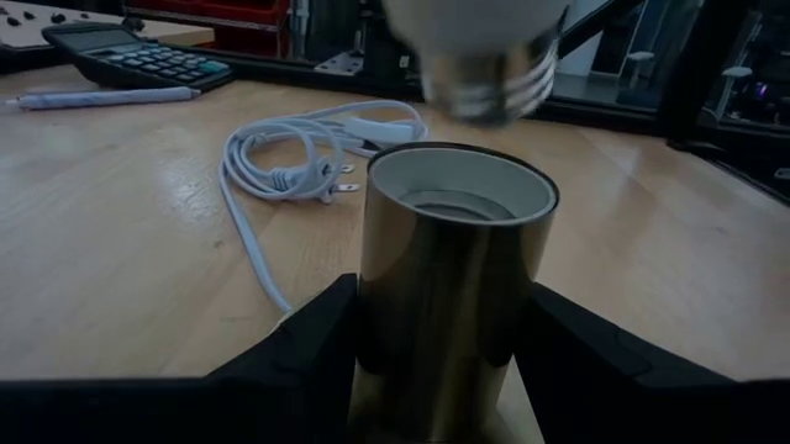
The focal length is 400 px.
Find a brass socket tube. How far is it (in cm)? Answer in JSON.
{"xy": [453, 271], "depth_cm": 7.5}
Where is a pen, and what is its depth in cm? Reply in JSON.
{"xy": [105, 96], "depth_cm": 34.0}
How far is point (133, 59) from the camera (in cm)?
39.9
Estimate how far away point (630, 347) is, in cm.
6.6
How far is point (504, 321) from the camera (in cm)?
8.5
